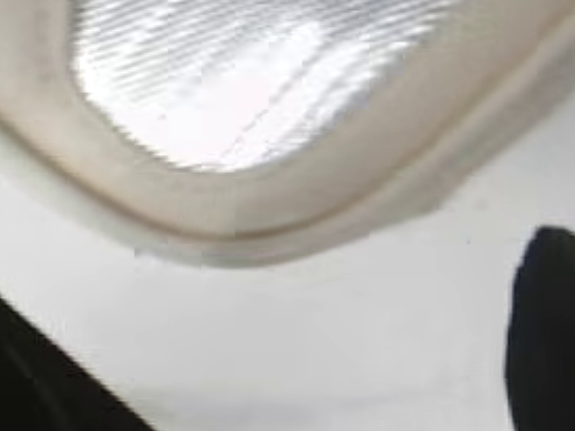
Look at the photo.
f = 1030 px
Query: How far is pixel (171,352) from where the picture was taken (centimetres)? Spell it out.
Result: twenty-nine centimetres
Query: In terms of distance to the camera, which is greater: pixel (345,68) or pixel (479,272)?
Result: pixel (479,272)
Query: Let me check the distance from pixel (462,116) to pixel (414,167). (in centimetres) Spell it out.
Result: one centimetre
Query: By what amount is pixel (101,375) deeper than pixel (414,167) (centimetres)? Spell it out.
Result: fifteen centimetres
